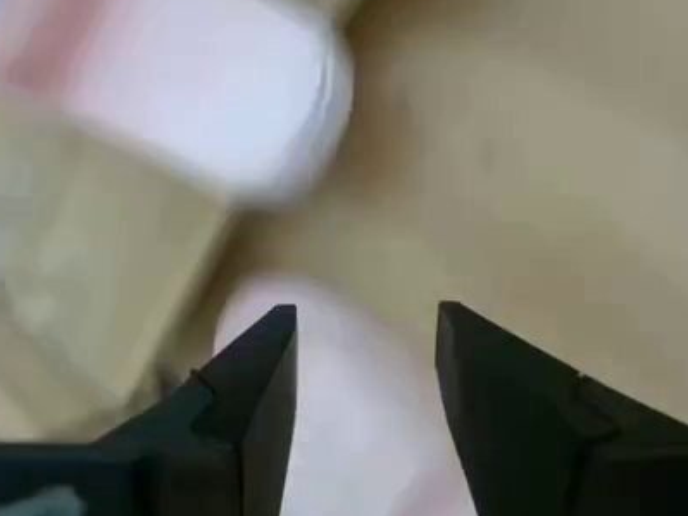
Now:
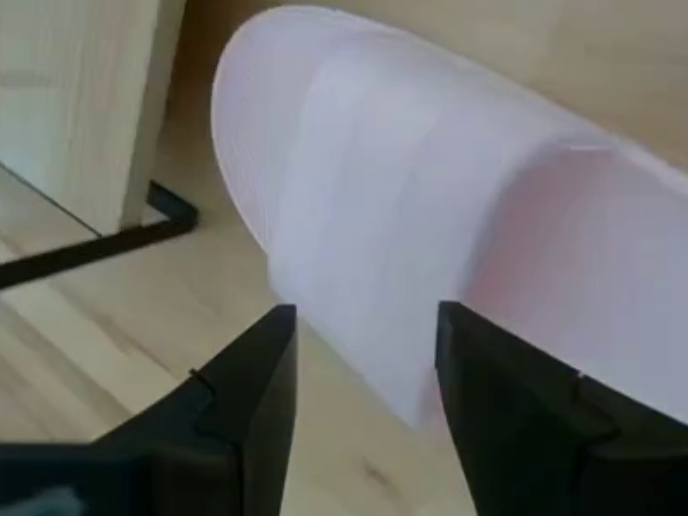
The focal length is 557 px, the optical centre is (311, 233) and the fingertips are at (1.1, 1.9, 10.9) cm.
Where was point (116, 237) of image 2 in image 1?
[122, 407]
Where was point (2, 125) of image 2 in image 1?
[35, 295]
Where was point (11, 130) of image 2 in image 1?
[43, 302]
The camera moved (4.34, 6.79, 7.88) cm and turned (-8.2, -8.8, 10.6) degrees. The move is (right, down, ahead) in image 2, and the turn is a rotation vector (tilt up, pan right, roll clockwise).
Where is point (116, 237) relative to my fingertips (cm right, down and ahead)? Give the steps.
Match in image 1: (122, 407)
Lens distortion: small
Without the rotation = (122, 407) rotated by (8.2, 8.8, -10.6) degrees = (243, 340)
Disparity in x = 243 − 116 = 127 px
Pixels from centre = 243 − 311 = -68 px
Depth = (focal length × move right − pixels from centre × move ahead) ÷ disparity = (557 × 4.34 − (-68) × 7.88) ÷ 127 = (2417.38 − (-535.84)) ÷ 127 = 2953.22 ÷ 127 = 23.3 cm
Right of the camera = (x − centre x) × depth ÷ focal length = (116 − 311) × 23.3 ÷ 557 = -8.2 cm
Down from the camera = (y − centre y) × depth ÷ focal length = (237 − 233) × 23.3 ÷ 557 = 0.2 cm
Offset = (right, down, depth) − fingertips = (-8.2, 0.2, 23.3) − (1.1, 1.9, 10.9) = (-9.3, -1.7, 12.4) cm
Would the fingertips close on that exact spot? no
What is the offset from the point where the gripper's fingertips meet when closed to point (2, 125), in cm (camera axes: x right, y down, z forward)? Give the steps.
Match in image 1: (35, 295)
Lens distortion: small
Without the rotation = (35, 295) rotated by (8.2, 8.8, -10.6) degrees = (144, 253)
Disparity in x = 144 − 2 = 142 px
Pixels from centre = 144 − 311 = -167 px
Depth = (focal length × move right − pixels from centre × move ahead) ÷ disparity = (557 × 4.34 − (-167) × 7.88) ÷ 142 = (2417.38 − (-1315.96)) ÷ 142 = 3733.34 ÷ 142 = 26.3 cm
Right of the camera = (x − centre x) × depth ÷ focal length = (2 − 311) × 26.3 ÷ 557 = -14.6 cm
Down from the camera = (y − centre y) × depth ÷ focal length = (125 − 233) × 26.3 ÷ 557 = -5.1 cm
Offset = (right, down, depth) − fingertips = (-14.6, -5.1, 26.3) − (1.1, 1.9, 10.9) = (-15.7, -7.0, 15.4) cm
Would the fingertips close on that exact spot? no
